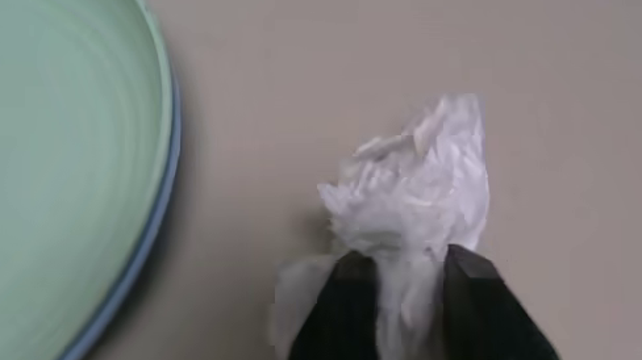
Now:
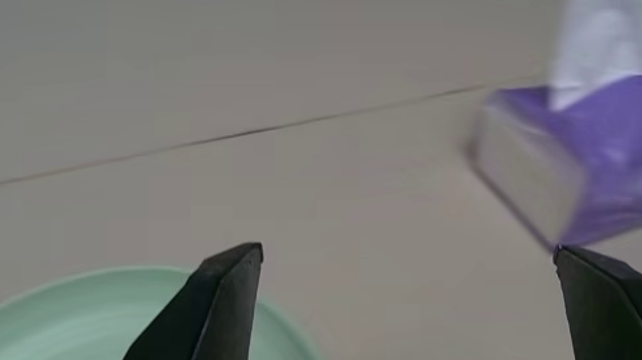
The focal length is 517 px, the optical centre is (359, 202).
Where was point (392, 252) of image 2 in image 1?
out of view
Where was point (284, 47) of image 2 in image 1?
out of view
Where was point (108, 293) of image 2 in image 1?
out of view
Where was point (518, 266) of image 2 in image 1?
out of view
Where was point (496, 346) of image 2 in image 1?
[383, 9]
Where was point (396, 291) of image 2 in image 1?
out of view
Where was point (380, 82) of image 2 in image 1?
out of view
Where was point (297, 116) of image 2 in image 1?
out of view
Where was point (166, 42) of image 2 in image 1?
out of view
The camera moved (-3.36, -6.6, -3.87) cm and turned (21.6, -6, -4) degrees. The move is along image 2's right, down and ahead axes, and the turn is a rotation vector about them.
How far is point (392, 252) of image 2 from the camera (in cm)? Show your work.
Same point in image 1: out of view, so can't triangulate
Estimated depth ≈ 29.7 cm
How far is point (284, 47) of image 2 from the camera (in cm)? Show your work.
Same point in image 1: out of view, so can't triangulate
Estimated depth ≈ 48.4 cm
